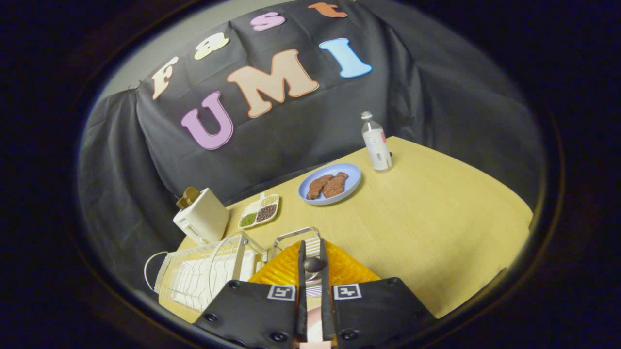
how far is it the surface at (214,268) to the surface at (379,92)
Give it in cm.
105.4 cm.
Which one is closer to the lens, the surface at (396,222) or the surface at (359,72), in this image?
The surface at (396,222).
The surface at (185,170) nearer to the lens than the surface at (379,92)? Write 1 for yes and 0 for no.
0
